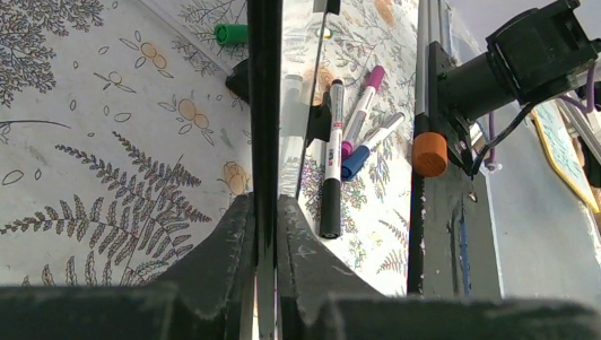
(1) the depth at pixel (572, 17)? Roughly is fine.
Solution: 46 centimetres
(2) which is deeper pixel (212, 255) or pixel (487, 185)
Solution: pixel (487, 185)
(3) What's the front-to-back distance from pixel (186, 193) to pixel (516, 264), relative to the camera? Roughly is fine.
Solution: 29 centimetres
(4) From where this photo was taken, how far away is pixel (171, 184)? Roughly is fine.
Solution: 22 centimetres
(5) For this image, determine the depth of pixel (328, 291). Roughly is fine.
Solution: 8 centimetres
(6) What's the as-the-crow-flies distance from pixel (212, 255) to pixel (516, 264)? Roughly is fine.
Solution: 50 centimetres
